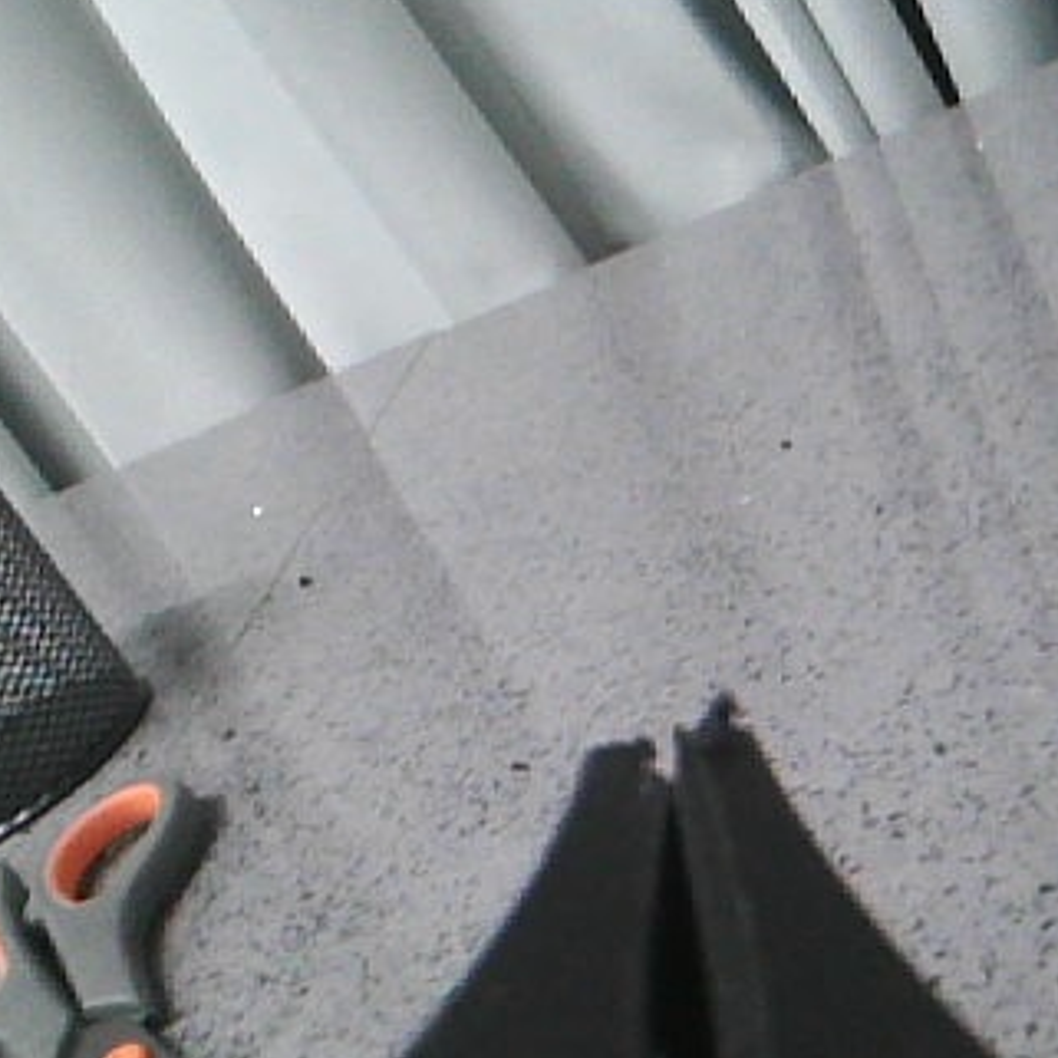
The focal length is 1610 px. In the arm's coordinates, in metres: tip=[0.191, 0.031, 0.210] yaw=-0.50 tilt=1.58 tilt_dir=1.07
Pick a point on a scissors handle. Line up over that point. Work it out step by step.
Scissors handle: pixel (107, 898)
Spot straight below the gripper: below the picture
Gap right in the picture ≈ -0.179 m
Gap up in the picture ≈ 0.198 m
Picture right, in the arm's axes = (cos(yaw), sin(yaw)) = (cos(-0.50), sin(-0.50)) = (0.878, -0.479)
Picture up, in the arm's axes = (-sin(yaw), cos(yaw)) = (0.479, 0.878)
Move = gap right × picture right + gap up × picture up = -0.179 × (0.878, -0.479) + 0.198 × (0.479, 0.878) = (-0.062, 0.260) m
Goal = tip + move = (0.191, 0.031) + (-0.062, 0.260) = (0.129, 0.291) m
Length of the move = √((-0.062)² + 0.260²) = 0.267 m
Lined up already (within 0.02 m)? 0.267 ≥ 0.02, so no
